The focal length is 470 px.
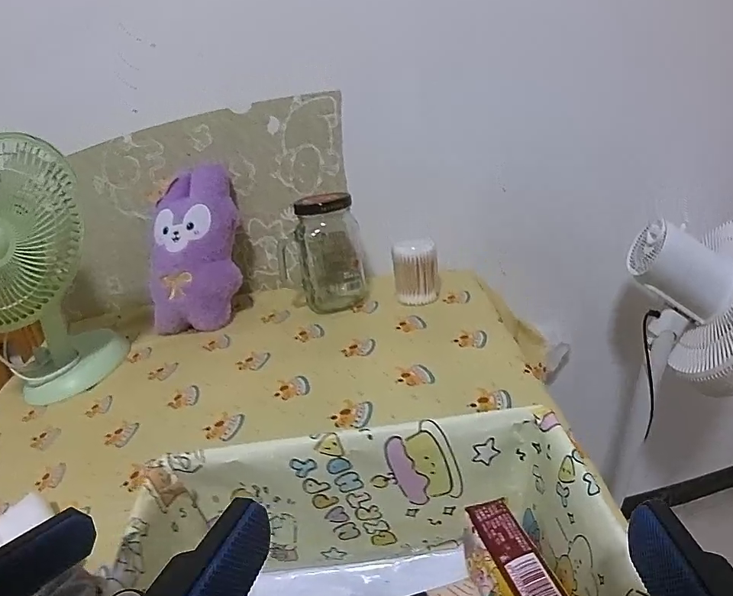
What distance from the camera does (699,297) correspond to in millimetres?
524

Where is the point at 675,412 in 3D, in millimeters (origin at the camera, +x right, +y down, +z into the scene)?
(659, 231, 830)

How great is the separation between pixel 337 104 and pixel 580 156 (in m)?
0.363

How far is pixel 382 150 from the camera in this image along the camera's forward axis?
64.0cm

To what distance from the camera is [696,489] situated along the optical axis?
94.4 cm

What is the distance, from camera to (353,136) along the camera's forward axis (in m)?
0.632

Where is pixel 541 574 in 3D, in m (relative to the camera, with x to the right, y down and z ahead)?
(0.069, 0.112, 0.157)

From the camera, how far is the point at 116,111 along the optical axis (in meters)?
0.594

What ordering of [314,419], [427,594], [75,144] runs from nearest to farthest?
[427,594] < [314,419] < [75,144]

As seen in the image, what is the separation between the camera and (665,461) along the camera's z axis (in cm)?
88.7

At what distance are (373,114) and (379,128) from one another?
0.070 feet

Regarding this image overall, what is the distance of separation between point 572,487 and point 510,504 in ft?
0.212

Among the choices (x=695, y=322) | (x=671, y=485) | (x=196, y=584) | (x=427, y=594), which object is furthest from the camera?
(x=671, y=485)

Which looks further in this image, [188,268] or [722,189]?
[722,189]

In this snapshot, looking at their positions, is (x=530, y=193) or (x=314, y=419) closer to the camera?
(x=314, y=419)

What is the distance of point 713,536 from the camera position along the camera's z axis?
854 millimetres

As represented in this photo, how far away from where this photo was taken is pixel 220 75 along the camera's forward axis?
1.938ft

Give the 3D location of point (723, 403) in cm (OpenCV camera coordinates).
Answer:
(80.8, 21.4, 82.8)

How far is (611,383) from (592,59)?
58.4 centimetres

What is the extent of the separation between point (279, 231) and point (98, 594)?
0.542 meters

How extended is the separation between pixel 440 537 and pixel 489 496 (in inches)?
1.39

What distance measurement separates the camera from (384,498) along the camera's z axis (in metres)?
0.210

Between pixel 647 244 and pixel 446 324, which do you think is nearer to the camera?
pixel 446 324
